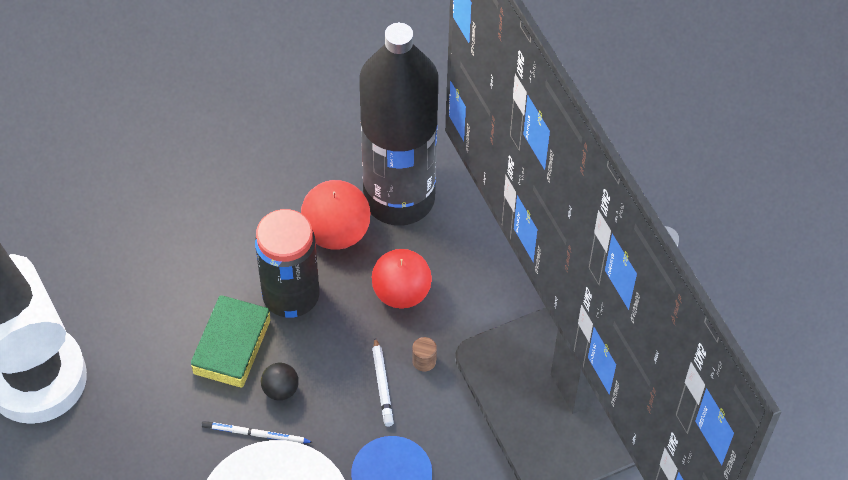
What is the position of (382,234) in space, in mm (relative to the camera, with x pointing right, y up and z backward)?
(-50, 7, -2041)

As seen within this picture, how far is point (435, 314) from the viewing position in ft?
6.50

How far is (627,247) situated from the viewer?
1517mm

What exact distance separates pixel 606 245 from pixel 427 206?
1.656 feet

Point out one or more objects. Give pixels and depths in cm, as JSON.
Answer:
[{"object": "monitor", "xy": [588, 284], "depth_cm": 165.7}, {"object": "cylinder", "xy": [424, 354], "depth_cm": 191.6}]

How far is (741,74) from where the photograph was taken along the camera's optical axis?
2177 millimetres

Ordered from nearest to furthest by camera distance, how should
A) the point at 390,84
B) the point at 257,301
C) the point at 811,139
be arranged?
1. the point at 390,84
2. the point at 257,301
3. the point at 811,139

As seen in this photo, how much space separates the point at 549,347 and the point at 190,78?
1.945ft

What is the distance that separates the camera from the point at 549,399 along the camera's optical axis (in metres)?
1.91

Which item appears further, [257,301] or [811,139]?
[811,139]

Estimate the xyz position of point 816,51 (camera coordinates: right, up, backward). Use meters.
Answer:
(0.510, 0.245, -2.199)

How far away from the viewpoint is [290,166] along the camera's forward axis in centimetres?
209.3

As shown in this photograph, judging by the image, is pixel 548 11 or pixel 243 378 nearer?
pixel 243 378

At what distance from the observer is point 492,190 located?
1.85 metres

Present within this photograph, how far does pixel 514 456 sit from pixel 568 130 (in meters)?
0.47

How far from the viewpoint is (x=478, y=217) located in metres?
2.06

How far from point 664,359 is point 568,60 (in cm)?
73.9

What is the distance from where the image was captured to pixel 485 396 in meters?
1.92
